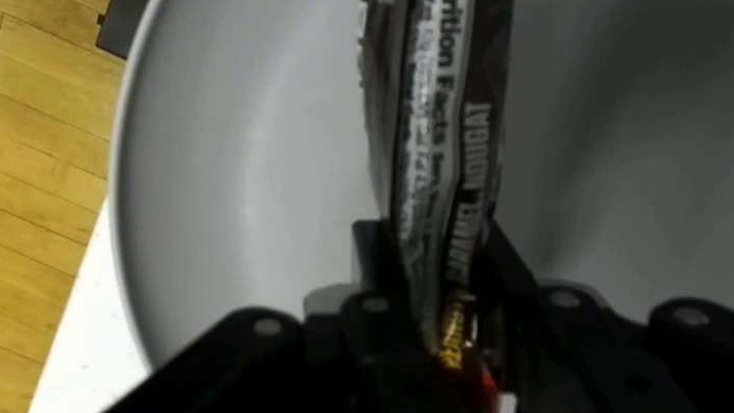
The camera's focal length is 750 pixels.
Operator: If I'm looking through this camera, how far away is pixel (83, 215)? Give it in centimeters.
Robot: 116.2cm
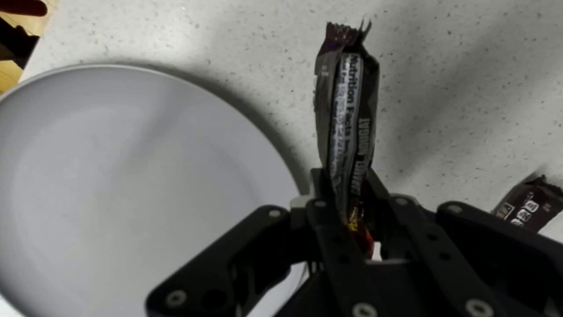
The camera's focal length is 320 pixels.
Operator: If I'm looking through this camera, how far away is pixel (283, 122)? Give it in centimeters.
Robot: 23.6cm
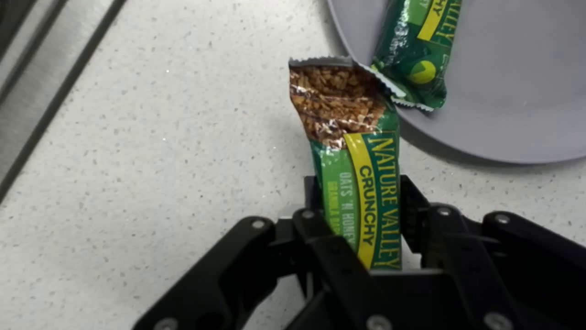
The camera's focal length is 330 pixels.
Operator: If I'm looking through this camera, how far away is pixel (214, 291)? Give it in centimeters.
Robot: 8.7cm
